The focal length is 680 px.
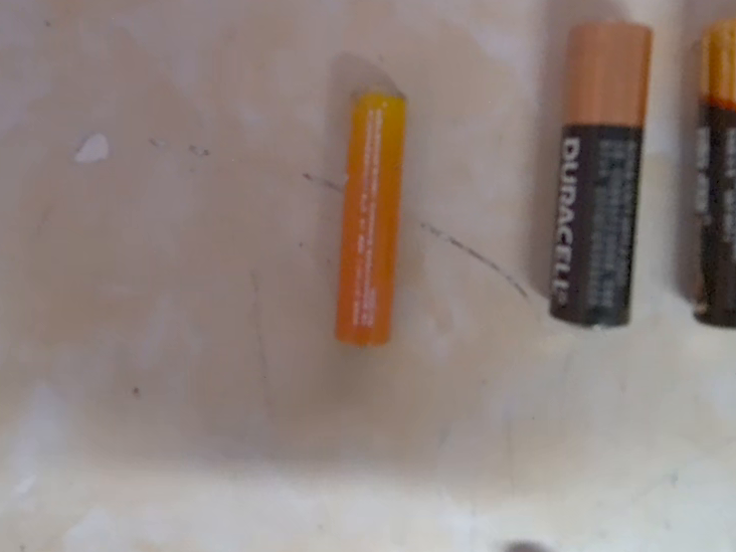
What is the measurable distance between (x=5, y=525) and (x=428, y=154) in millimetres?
110

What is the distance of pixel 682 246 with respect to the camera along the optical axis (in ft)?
0.41

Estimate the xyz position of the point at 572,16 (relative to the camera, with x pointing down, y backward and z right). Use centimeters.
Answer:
(-4.5, -12.2, 3.8)

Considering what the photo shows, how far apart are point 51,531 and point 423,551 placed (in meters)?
0.07

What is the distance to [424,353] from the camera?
131mm

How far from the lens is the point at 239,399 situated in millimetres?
135

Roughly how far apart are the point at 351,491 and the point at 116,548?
4.9 centimetres

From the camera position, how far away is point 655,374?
0.422 ft

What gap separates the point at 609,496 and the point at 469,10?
0.297 feet

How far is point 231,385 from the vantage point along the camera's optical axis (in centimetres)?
13.5

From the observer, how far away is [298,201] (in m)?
0.13

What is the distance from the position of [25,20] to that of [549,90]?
0.10 m

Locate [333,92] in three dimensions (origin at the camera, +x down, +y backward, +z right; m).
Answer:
(-0.033, -0.127, -0.006)

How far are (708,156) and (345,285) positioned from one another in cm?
6.7

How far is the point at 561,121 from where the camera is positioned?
124 millimetres

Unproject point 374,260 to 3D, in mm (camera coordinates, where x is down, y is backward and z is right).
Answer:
(-3, -122, 1)

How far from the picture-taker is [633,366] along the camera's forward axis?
0.13m

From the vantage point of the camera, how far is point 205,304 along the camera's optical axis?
13.3 cm
